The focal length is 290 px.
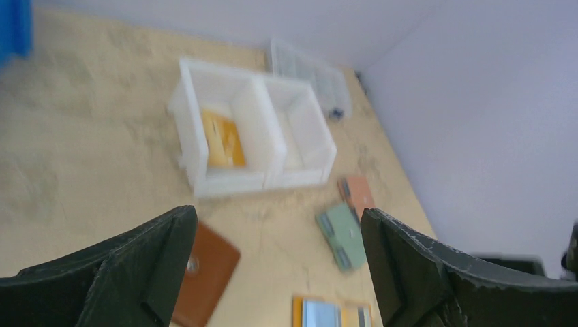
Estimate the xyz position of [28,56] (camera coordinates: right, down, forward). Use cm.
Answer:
(-31.7, -13.0, 35.0)

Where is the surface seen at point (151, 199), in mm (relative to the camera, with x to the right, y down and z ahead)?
(-175, 43, 362)

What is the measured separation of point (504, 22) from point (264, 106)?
0.577m

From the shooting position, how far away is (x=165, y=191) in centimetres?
37.8

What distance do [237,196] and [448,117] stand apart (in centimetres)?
57.7

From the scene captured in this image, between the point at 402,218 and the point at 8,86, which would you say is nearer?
the point at 8,86

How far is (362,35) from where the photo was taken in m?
0.724

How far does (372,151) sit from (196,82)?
0.454m

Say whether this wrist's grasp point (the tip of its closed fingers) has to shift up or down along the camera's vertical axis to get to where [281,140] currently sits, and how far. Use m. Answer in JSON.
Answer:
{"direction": "up", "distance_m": 0.060}

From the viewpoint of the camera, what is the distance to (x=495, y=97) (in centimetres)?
65.0

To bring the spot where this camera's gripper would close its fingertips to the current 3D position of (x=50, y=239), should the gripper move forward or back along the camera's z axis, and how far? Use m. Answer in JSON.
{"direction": "forward", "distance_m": 0.140}

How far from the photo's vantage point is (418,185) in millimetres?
798

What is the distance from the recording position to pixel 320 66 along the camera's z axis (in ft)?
2.206

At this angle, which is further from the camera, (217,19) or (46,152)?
(217,19)

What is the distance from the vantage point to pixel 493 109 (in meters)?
0.654

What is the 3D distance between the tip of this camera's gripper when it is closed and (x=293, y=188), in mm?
364

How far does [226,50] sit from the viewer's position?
0.568 m

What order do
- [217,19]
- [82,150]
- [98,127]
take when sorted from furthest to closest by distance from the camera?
[217,19]
[98,127]
[82,150]

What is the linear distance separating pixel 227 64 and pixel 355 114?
351mm

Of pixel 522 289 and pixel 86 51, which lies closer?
pixel 522 289

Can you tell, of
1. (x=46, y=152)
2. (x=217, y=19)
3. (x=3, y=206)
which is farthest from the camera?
(x=217, y=19)

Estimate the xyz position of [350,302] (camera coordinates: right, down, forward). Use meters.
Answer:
(0.095, 0.224, 0.478)

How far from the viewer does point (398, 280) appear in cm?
9.4

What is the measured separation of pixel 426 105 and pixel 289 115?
0.408 metres

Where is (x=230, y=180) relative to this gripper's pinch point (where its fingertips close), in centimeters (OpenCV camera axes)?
(-7.6, -0.4, 24.1)

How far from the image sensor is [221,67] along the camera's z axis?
42.4cm

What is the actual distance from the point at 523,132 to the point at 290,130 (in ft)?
1.633
